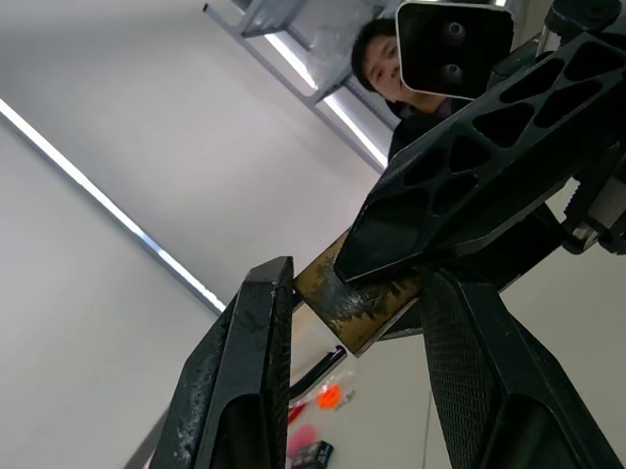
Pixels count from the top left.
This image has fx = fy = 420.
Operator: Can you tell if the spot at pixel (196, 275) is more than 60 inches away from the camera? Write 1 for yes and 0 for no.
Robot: 0
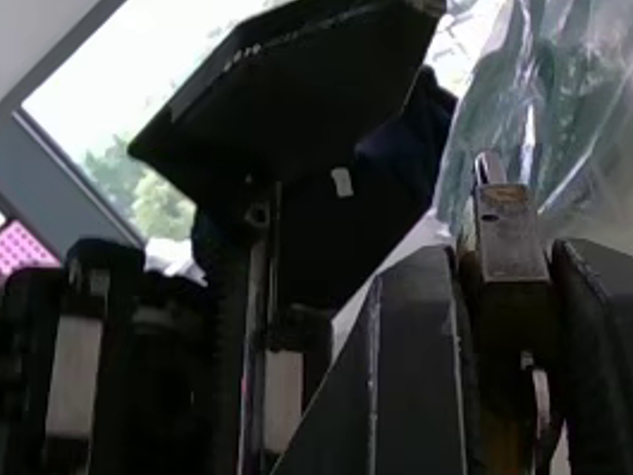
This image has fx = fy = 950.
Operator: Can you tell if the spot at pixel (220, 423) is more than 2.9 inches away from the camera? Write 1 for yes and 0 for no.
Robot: 1
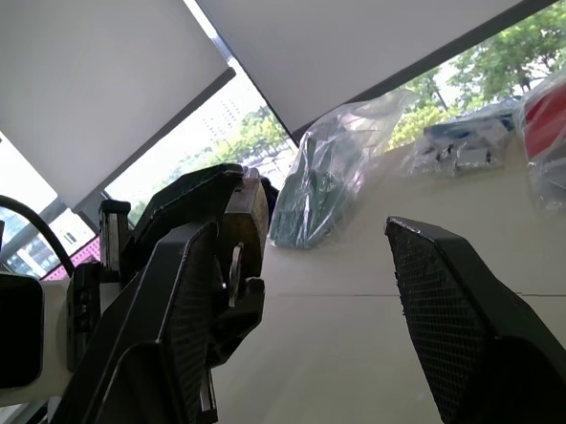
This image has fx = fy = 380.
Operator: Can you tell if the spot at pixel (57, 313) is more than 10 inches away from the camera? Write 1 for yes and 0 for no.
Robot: 0
